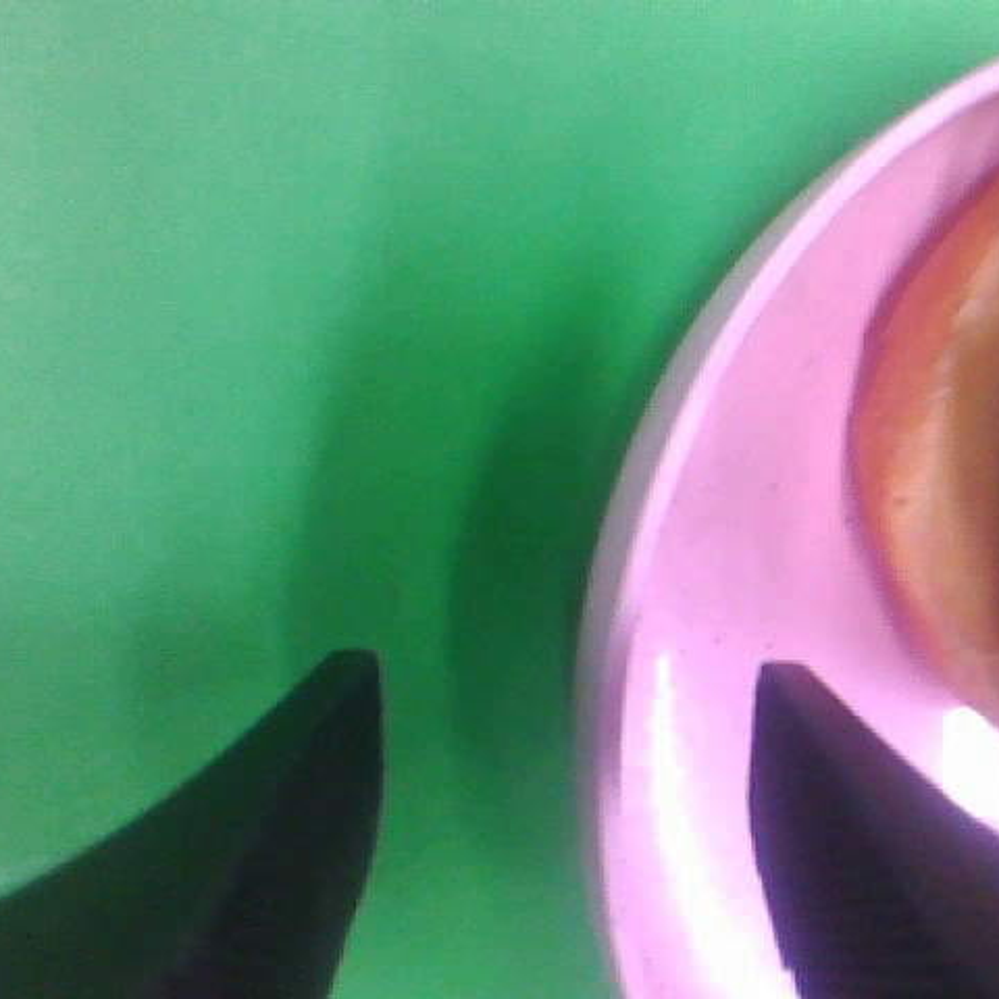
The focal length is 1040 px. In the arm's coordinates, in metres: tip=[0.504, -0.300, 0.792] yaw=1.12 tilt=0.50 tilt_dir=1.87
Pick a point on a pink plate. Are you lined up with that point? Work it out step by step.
Pink plate: pixel (712, 604)
Spot straight below the gripper: (510, 684)
Gap right in the image ≈ 0.027 m
Gap up in the image ≈ 0.010 m
Image right, in the arm's axes = (cos(yaw), sin(yaw)) = (cos(1.12), sin(1.12)) = (0.436, 0.900)
Image up, in the arm's axes = (-sin(yaw), cos(yaw)) = (-0.900, 0.436)
Move = gap right × image right + gap up × image up = 0.027 × (0.436, 0.900) + 0.010 × (-0.900, 0.436) = (0.003, 0.029) m
Target = tip + move = (0.504, -0.300) + (0.003, 0.029) = (0.507, -0.271) m
Distance to move = √(0.003² + 0.029²) = 0.029 m
Lined up (within 0.02 m)? 0.029 ≥ 0.02, so no
